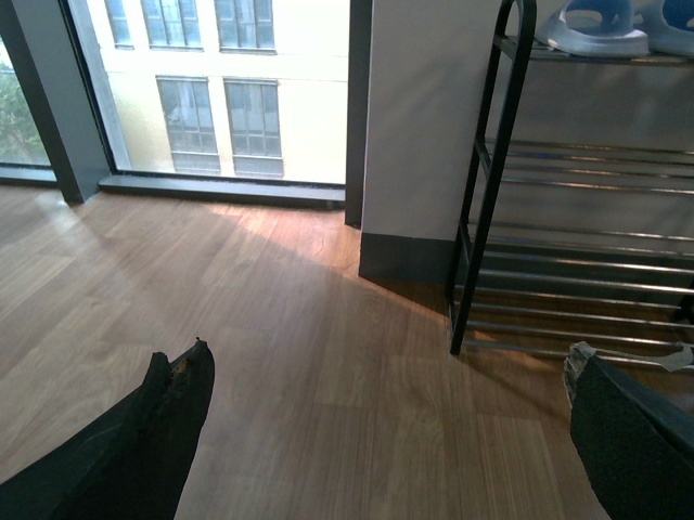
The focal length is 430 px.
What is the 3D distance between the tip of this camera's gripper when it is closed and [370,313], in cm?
79.0

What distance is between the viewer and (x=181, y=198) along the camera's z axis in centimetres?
137.8

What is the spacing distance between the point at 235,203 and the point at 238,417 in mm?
819

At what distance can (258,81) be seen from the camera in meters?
1.29

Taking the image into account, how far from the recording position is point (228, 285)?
3.187ft

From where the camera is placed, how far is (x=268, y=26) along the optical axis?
1.20m

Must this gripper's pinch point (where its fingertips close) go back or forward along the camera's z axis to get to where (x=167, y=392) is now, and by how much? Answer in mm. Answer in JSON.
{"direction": "back", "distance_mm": 23}

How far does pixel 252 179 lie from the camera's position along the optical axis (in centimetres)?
142.9

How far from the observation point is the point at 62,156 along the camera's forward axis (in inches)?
49.64

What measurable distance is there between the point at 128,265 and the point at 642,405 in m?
1.13

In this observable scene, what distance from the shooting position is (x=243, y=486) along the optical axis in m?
0.59

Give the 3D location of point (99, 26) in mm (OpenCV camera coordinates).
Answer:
(-729, -708, 1264)

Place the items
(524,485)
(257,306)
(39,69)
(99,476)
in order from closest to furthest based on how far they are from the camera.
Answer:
(99,476) < (524,485) < (257,306) < (39,69)

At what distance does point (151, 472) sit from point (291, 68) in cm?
134.2

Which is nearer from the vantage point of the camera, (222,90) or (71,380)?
(71,380)

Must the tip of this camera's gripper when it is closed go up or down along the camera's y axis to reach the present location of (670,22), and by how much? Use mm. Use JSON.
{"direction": "up", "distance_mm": 313}

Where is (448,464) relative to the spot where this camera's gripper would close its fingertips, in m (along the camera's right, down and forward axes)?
(0.137, 0.263, 0.517)

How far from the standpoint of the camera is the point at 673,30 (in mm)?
500

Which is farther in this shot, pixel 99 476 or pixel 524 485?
pixel 524 485

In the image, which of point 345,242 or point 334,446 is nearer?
point 334,446

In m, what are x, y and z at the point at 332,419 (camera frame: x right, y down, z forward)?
(-0.022, 0.241, 0.680)

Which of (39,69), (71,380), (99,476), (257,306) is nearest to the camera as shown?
(99,476)

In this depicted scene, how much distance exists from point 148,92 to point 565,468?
4.794ft

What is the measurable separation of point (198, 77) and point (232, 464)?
114.1 cm

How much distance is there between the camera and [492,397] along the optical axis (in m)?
0.71

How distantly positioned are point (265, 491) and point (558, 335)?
0.60m

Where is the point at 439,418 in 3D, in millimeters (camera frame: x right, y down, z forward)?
(146, 240, 679)
